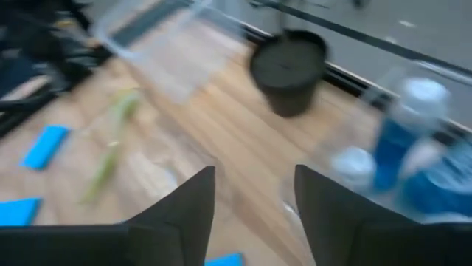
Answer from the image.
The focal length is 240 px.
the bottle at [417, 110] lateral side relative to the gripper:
right
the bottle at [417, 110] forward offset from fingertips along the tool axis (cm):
9.0
